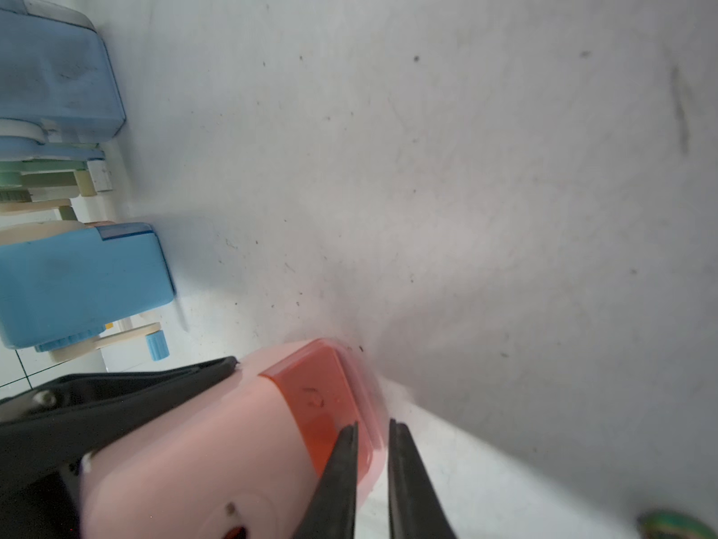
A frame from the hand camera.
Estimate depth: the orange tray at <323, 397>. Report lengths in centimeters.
10.8 cm from the camera.
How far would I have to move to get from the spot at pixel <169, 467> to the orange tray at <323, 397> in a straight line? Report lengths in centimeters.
Just about 4.6 cm.
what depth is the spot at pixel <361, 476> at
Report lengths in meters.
Around 0.114 m.
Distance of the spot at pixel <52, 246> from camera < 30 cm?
Yes.
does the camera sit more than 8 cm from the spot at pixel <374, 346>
Yes.
